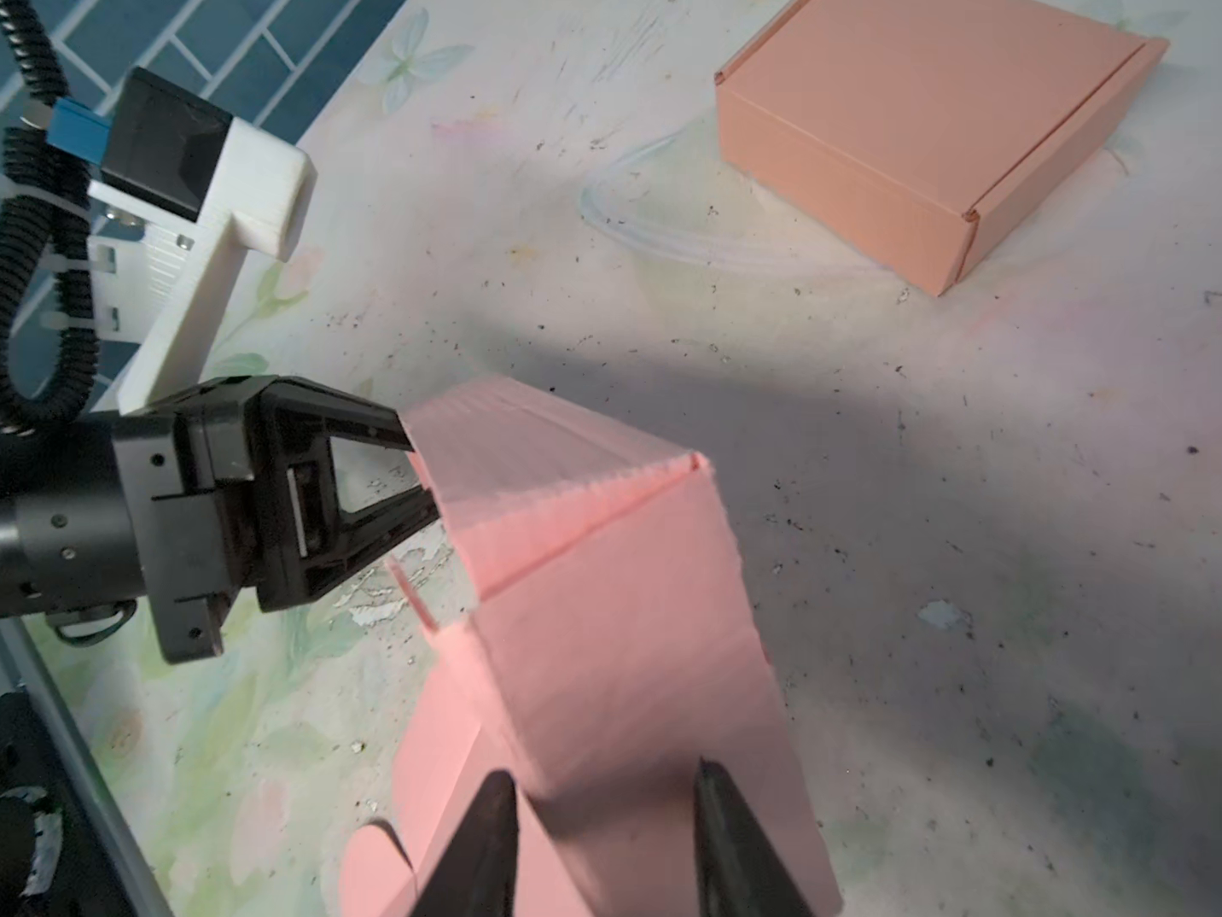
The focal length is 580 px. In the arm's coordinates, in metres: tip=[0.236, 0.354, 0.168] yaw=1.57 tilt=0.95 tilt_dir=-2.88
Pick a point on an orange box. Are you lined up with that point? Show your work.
Orange box: pixel (921, 96)
Where the gripper would land if it went straight down: (590, 796)
Gap right in the picture ≈ 0.118 m
Gap up in the picture ≈ 0.253 m
Picture right, in the arm's axes = (cos(yaw), sin(yaw)) = (cos(1.57), sin(1.57)) = (0.001, 1.000)
Picture up, in the arm's axes = (-sin(yaw), cos(yaw)) = (-1.000, 0.001)
Move = gap right · picture right + gap up · picture up = 0.118 · (0.001, 1.000) + 0.253 · (-1.000, 0.001) = (-0.253, 0.118) m
Goal = tip + move = (0.236, 0.354) + (-0.253, 0.118) = (-0.017, 0.472) m
Length of the move = √((-0.253)² + 0.118²) = 0.279 m
Lined up (within 0.02 m)? 0.279 ≥ 0.02, so no
